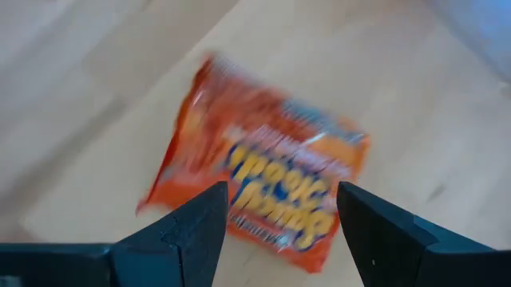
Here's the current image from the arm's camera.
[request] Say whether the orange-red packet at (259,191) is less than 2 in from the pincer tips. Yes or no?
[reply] No
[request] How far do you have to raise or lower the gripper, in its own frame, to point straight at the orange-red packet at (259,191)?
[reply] Down by 1.4 in
